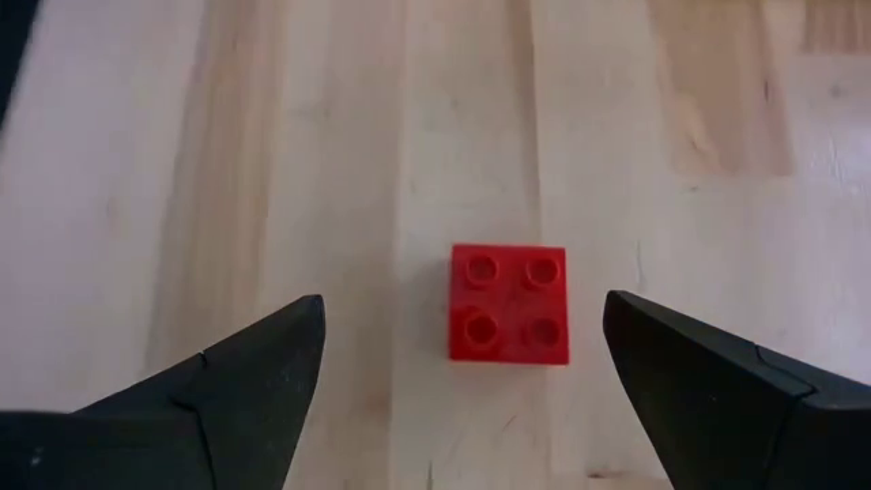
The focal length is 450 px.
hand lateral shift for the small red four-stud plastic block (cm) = right by 1.0
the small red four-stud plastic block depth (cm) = 11.8
